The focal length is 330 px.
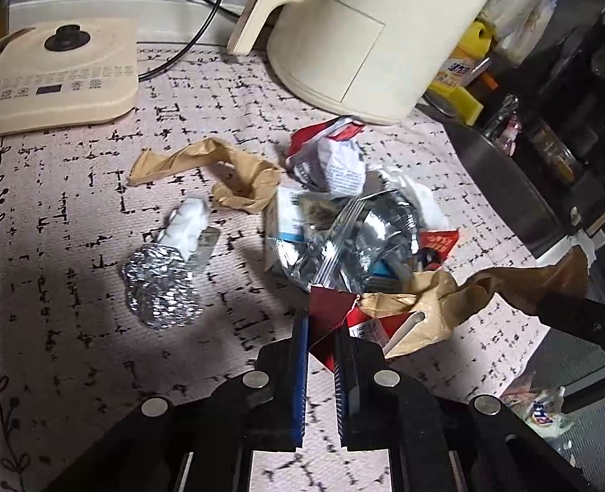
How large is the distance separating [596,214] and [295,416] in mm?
786

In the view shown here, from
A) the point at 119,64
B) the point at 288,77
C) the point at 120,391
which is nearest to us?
the point at 120,391

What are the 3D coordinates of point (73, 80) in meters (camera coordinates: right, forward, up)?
(-0.206, 0.210, 0.143)

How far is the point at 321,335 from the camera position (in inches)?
4.66

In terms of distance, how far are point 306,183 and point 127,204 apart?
5.91 inches

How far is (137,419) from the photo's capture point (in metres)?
0.06

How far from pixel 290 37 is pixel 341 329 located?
0.36m

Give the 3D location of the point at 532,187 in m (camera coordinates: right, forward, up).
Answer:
(0.535, 0.618, 0.132)

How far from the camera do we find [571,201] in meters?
0.56

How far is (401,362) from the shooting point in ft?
0.71

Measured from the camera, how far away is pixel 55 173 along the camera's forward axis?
18.9cm

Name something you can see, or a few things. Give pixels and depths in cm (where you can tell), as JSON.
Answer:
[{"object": "cream induction plate", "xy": [51, 76]}, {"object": "foil ball", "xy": [160, 289], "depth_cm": 14.6}]

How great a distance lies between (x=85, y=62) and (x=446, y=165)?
0.47 metres

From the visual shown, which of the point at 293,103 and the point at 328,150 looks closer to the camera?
the point at 328,150

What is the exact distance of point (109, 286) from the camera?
0.553ft

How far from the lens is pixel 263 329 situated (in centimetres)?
19.4

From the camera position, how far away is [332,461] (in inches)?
6.27

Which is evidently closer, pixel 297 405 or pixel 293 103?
pixel 297 405
